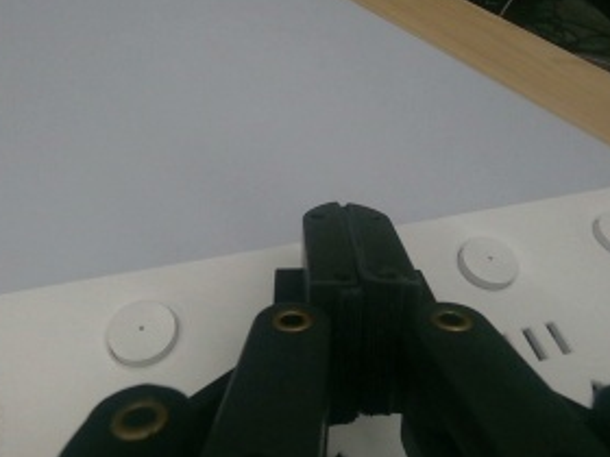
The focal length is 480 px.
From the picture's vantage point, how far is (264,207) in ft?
0.551

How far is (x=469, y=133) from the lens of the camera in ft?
0.668

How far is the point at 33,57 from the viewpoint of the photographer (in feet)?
0.684

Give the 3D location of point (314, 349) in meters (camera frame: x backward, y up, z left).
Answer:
(-0.063, -0.016, -0.001)

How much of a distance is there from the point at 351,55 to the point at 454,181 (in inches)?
3.53

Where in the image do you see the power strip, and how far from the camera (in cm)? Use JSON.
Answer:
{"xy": [25, 314], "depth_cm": 10.1}

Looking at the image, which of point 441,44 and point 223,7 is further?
point 441,44

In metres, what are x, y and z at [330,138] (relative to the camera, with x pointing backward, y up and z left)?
(-0.194, 0.037, -0.010)

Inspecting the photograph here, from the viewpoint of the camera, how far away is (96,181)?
0.550 feet

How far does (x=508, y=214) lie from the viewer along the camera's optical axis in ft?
0.434

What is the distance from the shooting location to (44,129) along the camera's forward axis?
7.12 inches

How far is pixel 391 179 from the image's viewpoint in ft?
0.600

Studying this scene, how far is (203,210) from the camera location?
16.5 centimetres

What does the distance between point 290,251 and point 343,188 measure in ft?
0.248

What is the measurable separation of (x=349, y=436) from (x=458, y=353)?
0.086 ft

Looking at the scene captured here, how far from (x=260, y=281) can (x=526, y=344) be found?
62mm

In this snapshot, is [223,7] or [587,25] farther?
[587,25]

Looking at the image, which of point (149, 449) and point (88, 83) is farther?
point (88, 83)
